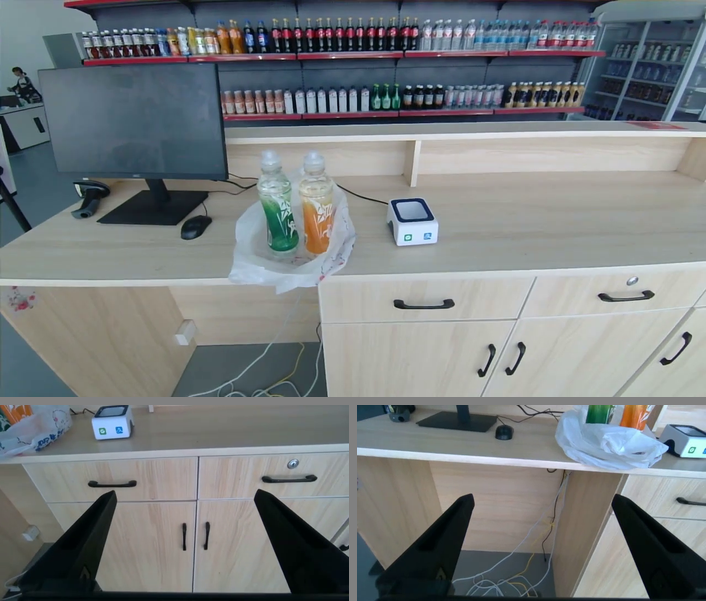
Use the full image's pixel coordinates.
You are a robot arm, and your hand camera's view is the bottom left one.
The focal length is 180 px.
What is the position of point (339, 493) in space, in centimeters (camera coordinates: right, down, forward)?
(47.0, -2.8, 51.6)

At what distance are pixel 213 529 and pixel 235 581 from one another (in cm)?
36.7

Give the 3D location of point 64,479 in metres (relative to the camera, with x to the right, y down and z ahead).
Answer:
(-0.291, -0.063, 0.468)

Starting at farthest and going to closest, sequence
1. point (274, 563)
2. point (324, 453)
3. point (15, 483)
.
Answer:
point (15, 483) > point (274, 563) > point (324, 453)

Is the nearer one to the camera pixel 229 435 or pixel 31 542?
pixel 229 435

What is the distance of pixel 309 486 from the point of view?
0.49 meters

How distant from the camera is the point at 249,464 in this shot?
441mm

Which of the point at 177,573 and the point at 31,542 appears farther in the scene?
the point at 31,542

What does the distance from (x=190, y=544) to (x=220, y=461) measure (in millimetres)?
331

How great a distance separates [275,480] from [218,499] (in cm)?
15.1

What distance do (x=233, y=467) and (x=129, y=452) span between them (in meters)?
0.26

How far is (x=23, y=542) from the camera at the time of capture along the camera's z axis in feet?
4.12

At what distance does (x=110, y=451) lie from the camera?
42.5 cm

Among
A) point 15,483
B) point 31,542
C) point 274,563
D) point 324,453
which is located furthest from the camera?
point 31,542

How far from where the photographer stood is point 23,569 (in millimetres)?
1259

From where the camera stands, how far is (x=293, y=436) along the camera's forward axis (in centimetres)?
44.8

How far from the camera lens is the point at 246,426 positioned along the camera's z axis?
52.1cm

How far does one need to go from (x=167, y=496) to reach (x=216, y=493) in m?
0.14

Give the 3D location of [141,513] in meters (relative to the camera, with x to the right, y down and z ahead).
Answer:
(-0.101, 0.028, 0.541)

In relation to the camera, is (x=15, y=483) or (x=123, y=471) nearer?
(x=123, y=471)

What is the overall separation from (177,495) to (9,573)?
1384 mm

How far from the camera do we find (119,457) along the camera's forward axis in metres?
0.43

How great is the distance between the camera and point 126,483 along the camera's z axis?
472 mm
